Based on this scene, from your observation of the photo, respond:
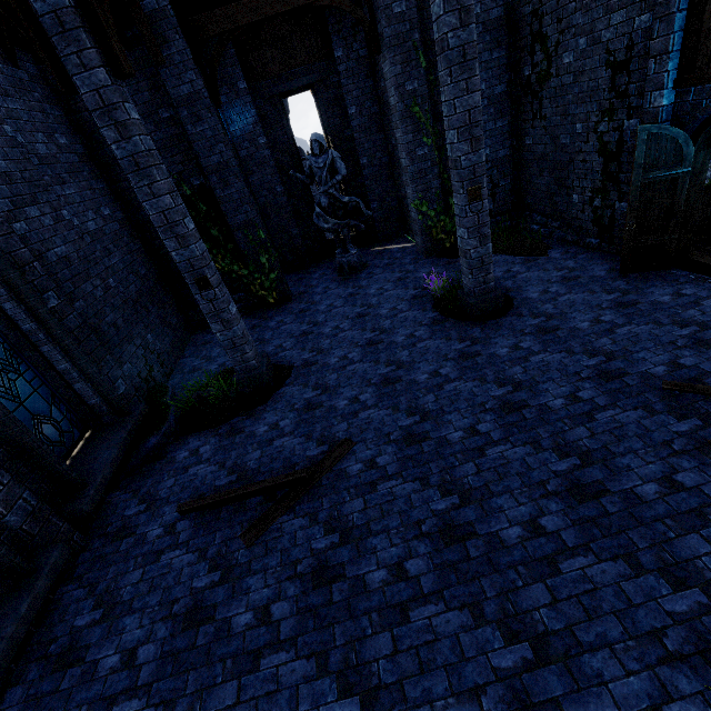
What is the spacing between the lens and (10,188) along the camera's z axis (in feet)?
19.9

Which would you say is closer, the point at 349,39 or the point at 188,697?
the point at 188,697

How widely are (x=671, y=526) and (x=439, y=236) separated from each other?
9190mm

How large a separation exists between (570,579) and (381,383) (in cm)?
387

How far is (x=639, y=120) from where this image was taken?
653cm

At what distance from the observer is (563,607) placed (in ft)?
10.3

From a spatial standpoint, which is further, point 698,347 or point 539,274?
point 539,274

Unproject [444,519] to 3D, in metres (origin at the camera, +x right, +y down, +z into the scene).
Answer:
(1.03, 1.88, 4.08)

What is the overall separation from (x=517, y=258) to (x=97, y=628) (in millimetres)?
10603

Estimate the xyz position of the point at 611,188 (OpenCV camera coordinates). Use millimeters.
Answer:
(5470, -3571, 7594)

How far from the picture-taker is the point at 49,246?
257 inches

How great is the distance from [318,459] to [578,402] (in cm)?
379

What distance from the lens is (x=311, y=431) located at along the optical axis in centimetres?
594

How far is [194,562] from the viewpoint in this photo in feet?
14.8

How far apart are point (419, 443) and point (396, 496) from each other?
88 centimetres

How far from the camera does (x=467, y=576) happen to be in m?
3.54

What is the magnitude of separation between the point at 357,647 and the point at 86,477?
15.9ft

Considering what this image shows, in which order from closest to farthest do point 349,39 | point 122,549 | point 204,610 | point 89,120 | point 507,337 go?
point 204,610
point 122,549
point 507,337
point 89,120
point 349,39

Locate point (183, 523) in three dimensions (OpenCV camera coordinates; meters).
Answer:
(-2.45, 2.40, 5.07)

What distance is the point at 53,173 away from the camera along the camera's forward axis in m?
7.27

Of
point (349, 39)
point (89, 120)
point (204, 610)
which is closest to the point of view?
point (204, 610)

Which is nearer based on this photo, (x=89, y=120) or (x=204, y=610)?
(x=204, y=610)

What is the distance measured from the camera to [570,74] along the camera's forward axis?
770cm
